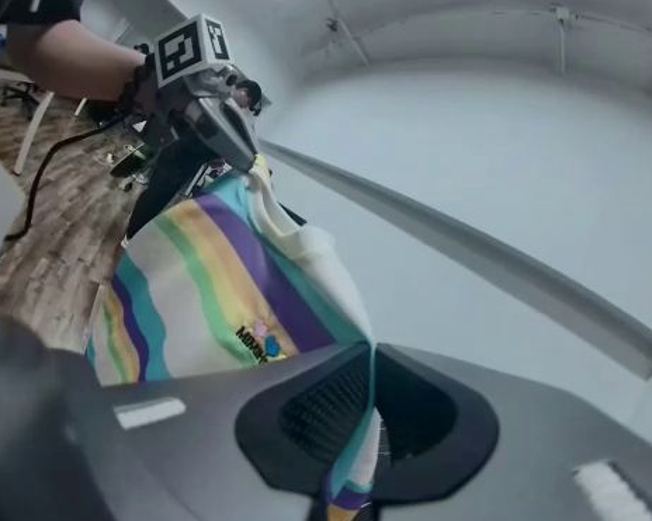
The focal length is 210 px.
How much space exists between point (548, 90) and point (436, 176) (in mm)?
1060

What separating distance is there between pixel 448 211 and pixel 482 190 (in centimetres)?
20.7

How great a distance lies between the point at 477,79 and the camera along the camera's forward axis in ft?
3.312

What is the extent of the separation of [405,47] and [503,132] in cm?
179.3

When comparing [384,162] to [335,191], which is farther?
[335,191]

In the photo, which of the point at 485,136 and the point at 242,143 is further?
the point at 485,136

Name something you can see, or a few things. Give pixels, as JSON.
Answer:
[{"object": "cloth", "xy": [351, 448]}]

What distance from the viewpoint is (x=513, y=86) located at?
792 millimetres

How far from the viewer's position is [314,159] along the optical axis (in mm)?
1987

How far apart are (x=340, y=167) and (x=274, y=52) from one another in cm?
309.4

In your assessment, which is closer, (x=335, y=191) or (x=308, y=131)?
(x=335, y=191)

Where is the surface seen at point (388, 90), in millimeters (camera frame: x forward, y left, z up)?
(1623, -530, 1657)

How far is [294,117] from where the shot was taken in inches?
109.10

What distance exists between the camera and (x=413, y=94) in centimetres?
138.1

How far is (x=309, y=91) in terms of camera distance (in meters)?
2.906

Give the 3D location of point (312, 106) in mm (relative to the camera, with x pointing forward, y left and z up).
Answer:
(2539, 278, 2107)

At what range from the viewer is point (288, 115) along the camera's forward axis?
9.697ft

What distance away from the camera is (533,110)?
682mm
